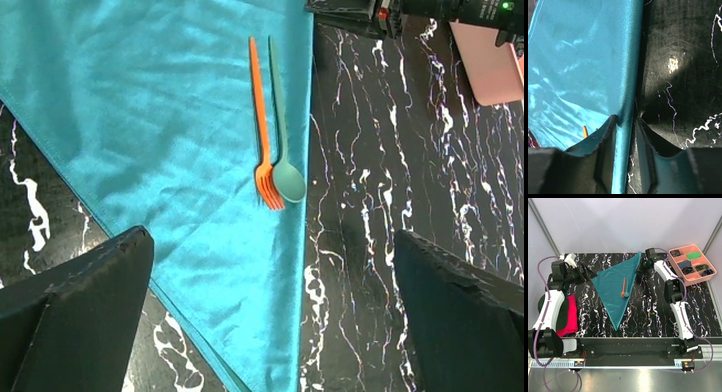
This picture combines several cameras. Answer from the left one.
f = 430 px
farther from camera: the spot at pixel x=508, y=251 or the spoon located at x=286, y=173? the spot at pixel x=508, y=251
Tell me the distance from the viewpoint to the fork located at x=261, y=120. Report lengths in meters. 0.434 m
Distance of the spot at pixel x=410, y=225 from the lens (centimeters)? 56.0 cm
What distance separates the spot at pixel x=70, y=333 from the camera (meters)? 0.090 m
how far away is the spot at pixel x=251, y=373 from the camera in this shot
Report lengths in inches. 16.1 in
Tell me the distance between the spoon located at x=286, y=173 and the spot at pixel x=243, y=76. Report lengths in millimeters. 107 mm
